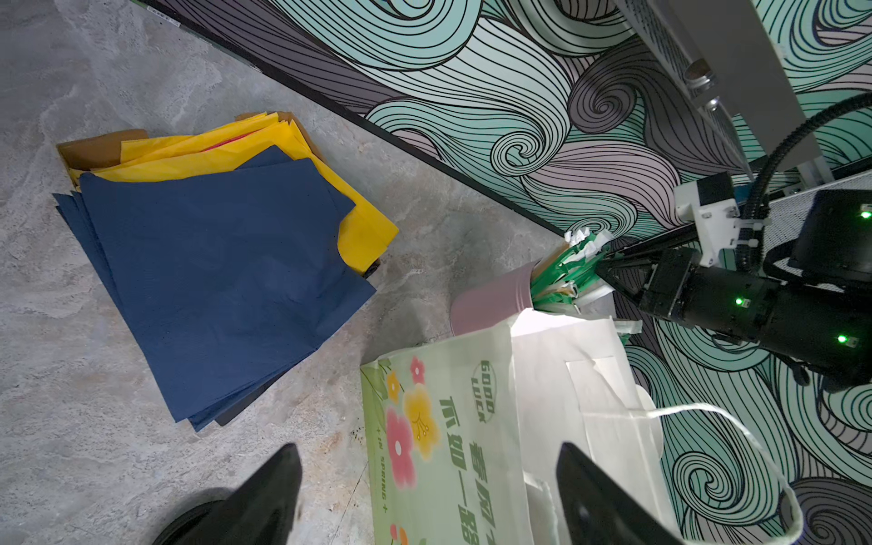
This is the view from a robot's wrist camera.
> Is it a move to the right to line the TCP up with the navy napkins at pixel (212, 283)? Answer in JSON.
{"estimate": false}
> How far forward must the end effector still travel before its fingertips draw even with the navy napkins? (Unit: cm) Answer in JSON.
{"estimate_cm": 17.6}
